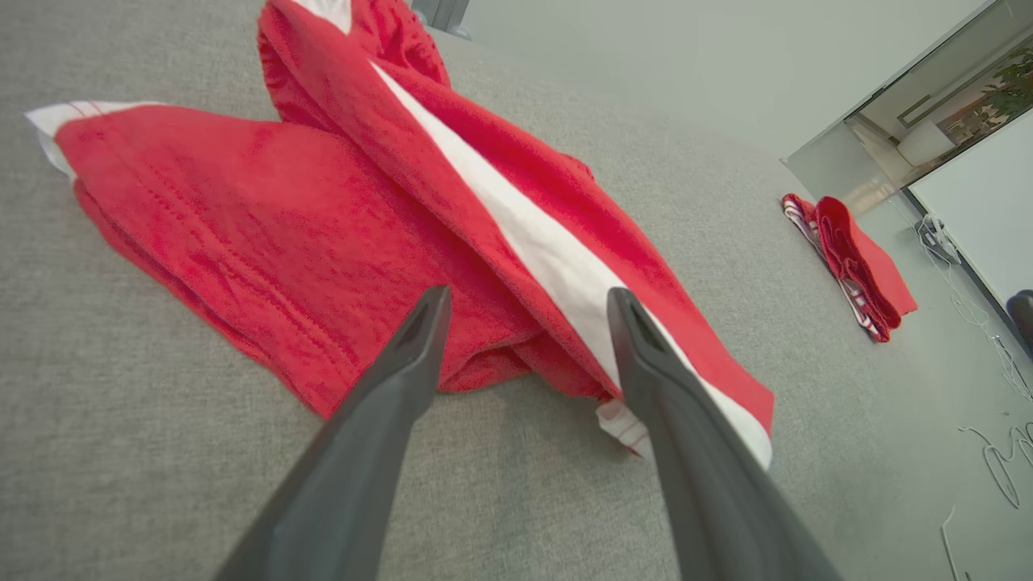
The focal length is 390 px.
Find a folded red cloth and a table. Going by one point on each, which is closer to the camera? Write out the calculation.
Folded red cloth: pixel (855, 257), depth: about 39.7 cm
Table: pixel (122, 403), depth: about 10.5 cm
Comparison: 10.5 < 39.7
Closer: table
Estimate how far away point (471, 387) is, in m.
0.15
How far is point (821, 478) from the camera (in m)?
0.24
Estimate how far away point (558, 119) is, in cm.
29.8
